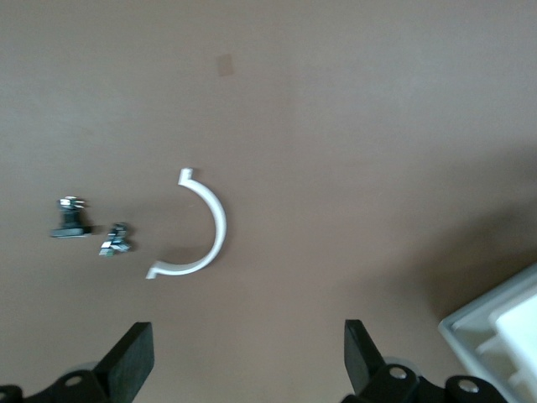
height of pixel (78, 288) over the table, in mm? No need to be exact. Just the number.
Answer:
0
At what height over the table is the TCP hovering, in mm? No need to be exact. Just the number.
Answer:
377
